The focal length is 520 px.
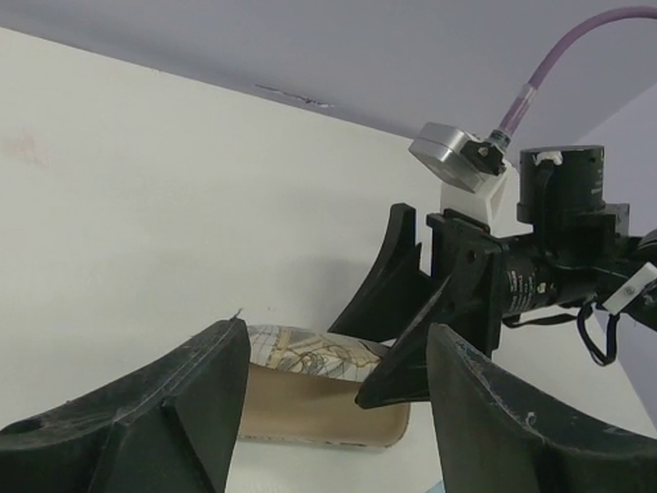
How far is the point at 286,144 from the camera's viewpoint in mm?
532

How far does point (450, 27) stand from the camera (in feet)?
1.861

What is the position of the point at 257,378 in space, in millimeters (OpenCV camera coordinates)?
(-44, 81, 316)

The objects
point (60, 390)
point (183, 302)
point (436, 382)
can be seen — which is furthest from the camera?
point (183, 302)

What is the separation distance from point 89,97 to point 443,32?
14.53 inches

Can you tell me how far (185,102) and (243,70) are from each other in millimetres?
94

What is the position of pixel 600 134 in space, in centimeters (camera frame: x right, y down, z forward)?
(44.6, -18.4, 83.2)

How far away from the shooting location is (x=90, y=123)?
1.332 feet

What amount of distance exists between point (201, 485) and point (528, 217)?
0.313 meters

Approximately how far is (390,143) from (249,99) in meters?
0.200

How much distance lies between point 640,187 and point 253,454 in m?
0.727

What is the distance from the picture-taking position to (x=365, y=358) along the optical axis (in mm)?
312

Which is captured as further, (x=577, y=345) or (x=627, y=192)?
(x=627, y=192)

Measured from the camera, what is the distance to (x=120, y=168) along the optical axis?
399mm

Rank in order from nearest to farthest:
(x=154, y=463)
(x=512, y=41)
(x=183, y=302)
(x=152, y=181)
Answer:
(x=154, y=463), (x=183, y=302), (x=152, y=181), (x=512, y=41)

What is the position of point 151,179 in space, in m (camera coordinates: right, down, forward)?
(-0.137, -0.052, 0.410)

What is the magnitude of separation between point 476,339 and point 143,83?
354mm

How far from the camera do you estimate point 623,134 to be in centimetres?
80.4

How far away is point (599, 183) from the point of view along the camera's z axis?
341mm

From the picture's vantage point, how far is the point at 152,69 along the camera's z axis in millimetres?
481

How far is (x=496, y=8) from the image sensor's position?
56.1cm

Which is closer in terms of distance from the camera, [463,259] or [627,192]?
[463,259]

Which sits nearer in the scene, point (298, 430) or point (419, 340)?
point (419, 340)
